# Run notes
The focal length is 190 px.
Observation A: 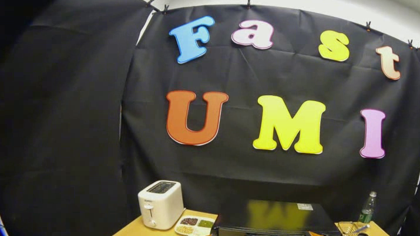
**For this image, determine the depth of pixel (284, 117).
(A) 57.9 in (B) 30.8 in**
(B) 30.8 in

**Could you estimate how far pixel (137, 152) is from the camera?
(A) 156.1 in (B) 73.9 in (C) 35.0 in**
(C) 35.0 in

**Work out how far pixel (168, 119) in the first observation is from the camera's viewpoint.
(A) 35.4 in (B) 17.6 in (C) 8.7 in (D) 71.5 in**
(A) 35.4 in

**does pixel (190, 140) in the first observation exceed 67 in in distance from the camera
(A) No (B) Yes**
(A) No

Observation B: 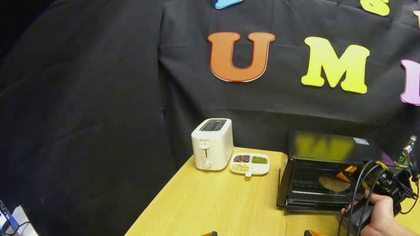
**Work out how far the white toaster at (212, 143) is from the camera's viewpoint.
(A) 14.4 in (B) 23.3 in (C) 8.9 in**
(B) 23.3 in

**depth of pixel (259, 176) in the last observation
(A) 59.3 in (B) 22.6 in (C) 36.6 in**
(B) 22.6 in

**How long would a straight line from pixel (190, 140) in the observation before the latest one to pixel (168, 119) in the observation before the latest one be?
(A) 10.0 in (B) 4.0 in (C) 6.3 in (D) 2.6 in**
(C) 6.3 in

